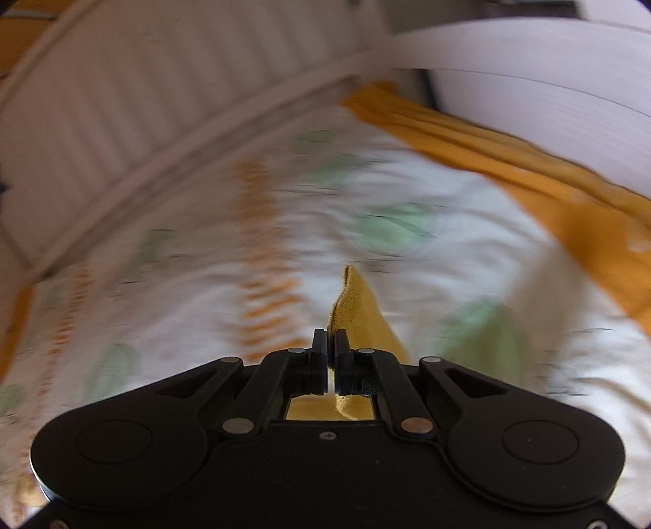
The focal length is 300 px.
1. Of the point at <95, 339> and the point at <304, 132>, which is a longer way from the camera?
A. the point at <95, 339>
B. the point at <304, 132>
B
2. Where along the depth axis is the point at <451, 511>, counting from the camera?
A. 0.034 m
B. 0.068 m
A
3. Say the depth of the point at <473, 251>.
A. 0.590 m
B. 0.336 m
B
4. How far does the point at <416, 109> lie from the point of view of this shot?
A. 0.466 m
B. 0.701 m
B
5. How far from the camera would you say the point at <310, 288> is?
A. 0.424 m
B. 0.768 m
A
